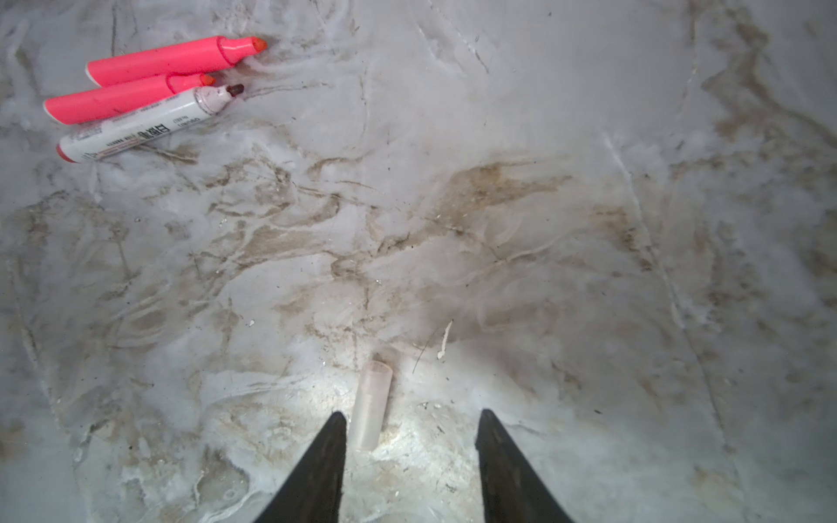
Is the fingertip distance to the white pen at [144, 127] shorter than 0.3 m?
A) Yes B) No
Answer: A)
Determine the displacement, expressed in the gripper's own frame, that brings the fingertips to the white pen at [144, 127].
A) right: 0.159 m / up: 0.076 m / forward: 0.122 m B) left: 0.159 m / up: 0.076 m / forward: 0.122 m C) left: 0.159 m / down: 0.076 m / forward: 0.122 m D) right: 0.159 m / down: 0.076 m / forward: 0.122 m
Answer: B)
